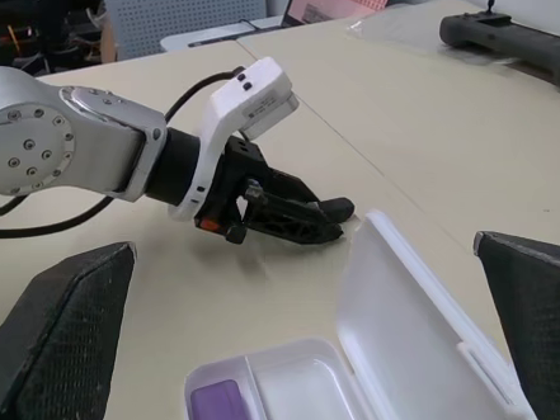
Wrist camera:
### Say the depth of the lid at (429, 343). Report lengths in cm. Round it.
20 cm or so.

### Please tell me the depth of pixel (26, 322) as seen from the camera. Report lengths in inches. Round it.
Depth: 3 in.

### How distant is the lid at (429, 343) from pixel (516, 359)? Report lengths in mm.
Straight line: 115 mm.

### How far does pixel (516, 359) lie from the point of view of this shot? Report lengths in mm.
It's about 91 mm away.

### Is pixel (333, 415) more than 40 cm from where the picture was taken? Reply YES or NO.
NO

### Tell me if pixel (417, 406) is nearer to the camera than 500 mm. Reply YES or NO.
YES

